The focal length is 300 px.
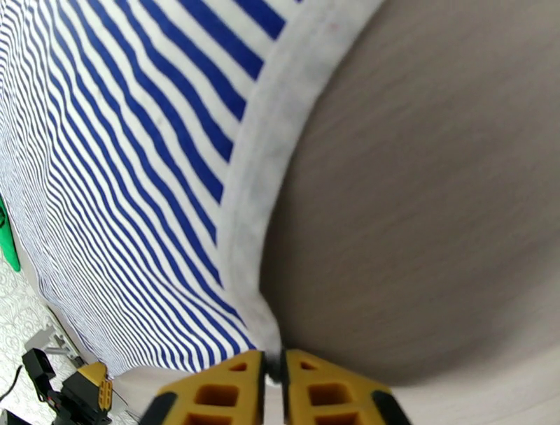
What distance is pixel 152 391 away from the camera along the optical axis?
0.736 feet

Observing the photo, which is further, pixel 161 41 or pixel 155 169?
pixel 155 169

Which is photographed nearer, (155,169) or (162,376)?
(155,169)

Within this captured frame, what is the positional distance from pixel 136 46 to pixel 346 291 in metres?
0.092

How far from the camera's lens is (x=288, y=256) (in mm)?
75

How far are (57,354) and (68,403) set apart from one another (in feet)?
0.785

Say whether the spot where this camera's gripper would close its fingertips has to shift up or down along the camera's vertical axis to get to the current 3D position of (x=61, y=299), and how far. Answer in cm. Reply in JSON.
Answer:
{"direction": "down", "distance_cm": 4.7}

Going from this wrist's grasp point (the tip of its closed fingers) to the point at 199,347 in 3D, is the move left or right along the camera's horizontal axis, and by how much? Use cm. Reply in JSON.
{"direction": "left", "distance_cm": 4.0}

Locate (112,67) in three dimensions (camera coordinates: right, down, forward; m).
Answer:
(-0.057, -0.051, 0.078)

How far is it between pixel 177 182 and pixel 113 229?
0.058 meters

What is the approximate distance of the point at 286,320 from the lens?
0.283ft

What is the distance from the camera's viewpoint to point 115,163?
9.7 cm

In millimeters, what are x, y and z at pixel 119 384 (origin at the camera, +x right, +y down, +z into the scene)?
(-238, 252, 329)

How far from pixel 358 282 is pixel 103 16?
0.389ft

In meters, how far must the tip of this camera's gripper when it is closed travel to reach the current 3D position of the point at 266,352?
0.007

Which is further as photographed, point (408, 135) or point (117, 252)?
point (117, 252)

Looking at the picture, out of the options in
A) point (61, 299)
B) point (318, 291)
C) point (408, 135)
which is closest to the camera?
point (408, 135)

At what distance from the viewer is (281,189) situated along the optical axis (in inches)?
2.68

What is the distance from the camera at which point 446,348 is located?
64 millimetres

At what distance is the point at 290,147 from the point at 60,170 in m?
0.137

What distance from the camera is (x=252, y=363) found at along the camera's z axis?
3.06 inches

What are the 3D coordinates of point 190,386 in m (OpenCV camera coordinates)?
(-0.023, 0.044, 0.064)

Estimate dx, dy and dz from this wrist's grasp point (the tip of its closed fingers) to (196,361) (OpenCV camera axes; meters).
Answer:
(-0.045, 0.026, 0.045)

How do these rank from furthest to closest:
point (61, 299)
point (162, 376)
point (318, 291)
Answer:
point (61, 299) → point (162, 376) → point (318, 291)

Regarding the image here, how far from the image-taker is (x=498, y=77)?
0.036 meters

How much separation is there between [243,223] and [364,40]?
5.1 centimetres

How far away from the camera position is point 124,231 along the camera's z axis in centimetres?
11.3
